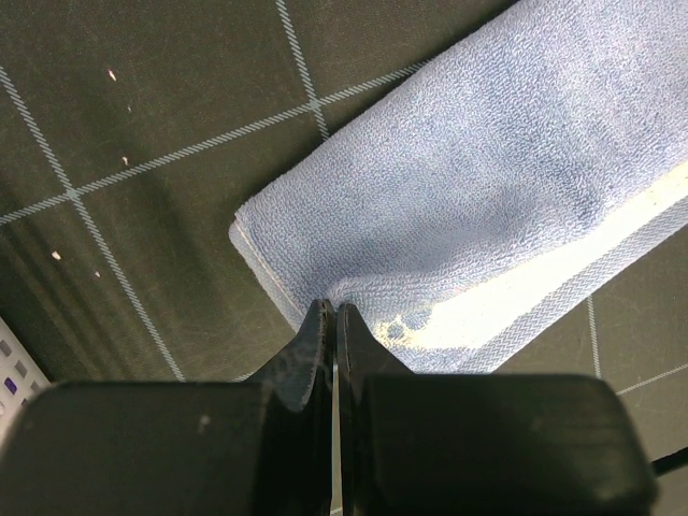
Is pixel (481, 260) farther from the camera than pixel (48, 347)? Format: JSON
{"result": false}

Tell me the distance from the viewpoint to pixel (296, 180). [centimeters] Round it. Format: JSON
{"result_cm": 16}

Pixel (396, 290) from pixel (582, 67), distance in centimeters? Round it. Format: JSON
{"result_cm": 11}

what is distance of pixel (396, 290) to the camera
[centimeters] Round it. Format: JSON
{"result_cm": 15}

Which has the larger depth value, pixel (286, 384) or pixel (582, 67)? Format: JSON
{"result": "pixel (582, 67)"}

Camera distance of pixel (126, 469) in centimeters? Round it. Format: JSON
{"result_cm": 3}

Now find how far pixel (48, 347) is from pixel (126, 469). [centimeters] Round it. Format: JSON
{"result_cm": 20}

